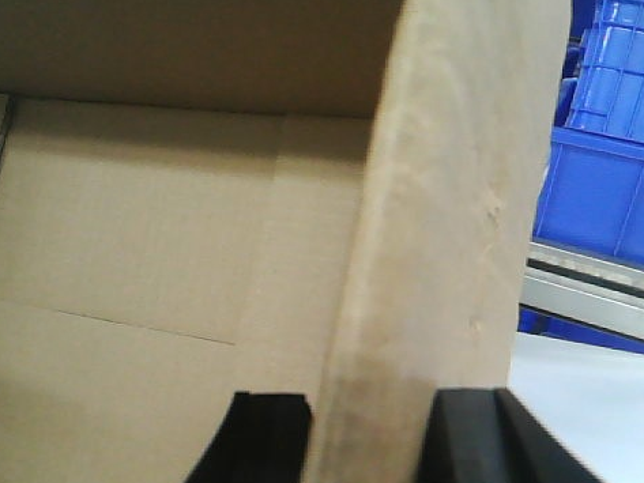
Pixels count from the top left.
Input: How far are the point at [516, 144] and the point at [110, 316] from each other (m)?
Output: About 0.286 m.
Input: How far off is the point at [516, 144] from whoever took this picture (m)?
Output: The point at [516, 144] sits about 0.163 m away.
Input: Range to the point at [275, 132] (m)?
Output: The camera is 0.374 m from the point at [275, 132].
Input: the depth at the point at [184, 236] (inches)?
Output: 15.1 in from the camera.
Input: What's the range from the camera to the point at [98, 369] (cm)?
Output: Roughly 38.3 cm from the viewpoint.
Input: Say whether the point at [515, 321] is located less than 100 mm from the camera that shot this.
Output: No
